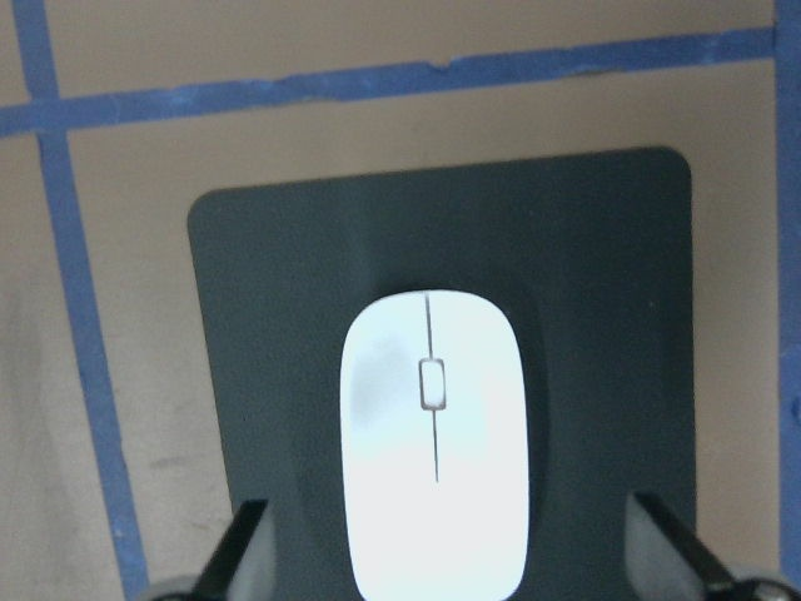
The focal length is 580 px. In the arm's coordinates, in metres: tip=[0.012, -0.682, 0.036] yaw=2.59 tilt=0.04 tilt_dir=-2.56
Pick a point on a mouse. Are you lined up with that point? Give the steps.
Mouse: pixel (433, 438)
Where the gripper would land: (438, 473)
Error right in the picture ≈ -0.002 m
Error up in the picture ≈ 0.012 m
Picture right, in the arm's axes = (cos(yaw), sin(yaw)) = (cos(2.59), sin(2.59)) = (-0.852, 0.524)
Picture up, in the arm's axes = (-sin(yaw), cos(yaw)) = (-0.524, -0.852)
Move = error right * picture right + error up * picture up = -0.002 * (-0.852, 0.524) + 0.012 * (-0.524, -0.852) = (-0.005, -0.011) m
Goal = tip + move = (0.012, -0.682) + (-0.005, -0.011) = (0.007, -0.693) m
Length of the move = sqrt((-0.005)^2 + (-0.011)^2) = 0.012 m
Lined up (within 0.02 m)? 0.012 < 0.02, so yes
